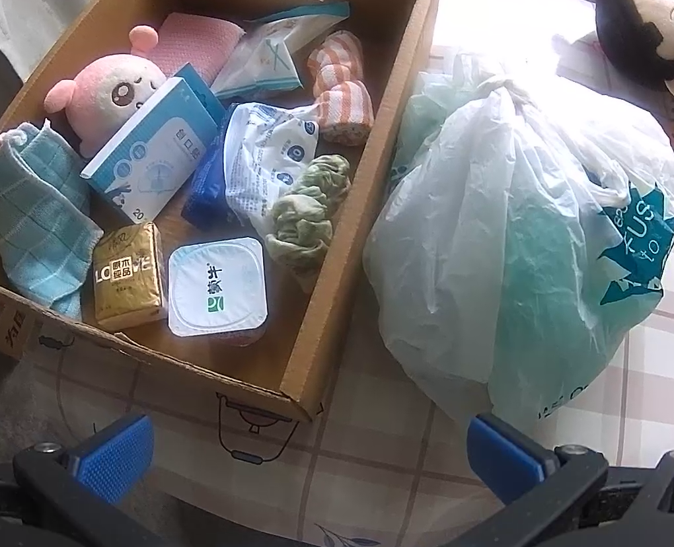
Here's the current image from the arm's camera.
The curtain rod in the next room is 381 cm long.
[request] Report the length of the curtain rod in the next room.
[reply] The curtain rod in the next room is 381 cm long.
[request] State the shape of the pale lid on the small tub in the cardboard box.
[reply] The lid is a square with rounded corners.
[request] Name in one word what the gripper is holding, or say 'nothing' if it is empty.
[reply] Nothing
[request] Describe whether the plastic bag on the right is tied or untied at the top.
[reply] Tied shut
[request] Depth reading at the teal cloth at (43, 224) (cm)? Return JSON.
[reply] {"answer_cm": 33.1}
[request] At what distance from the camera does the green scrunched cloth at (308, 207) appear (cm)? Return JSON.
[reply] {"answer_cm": 32.3}
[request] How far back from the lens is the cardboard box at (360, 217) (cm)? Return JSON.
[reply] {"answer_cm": 27.0}
